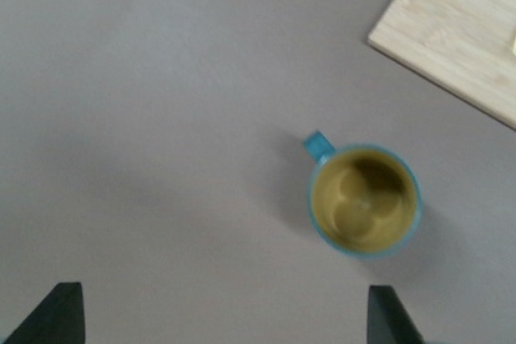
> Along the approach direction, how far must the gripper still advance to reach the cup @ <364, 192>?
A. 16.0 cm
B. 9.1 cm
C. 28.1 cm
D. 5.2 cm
C
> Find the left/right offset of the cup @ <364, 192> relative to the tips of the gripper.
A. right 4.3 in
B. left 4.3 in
A
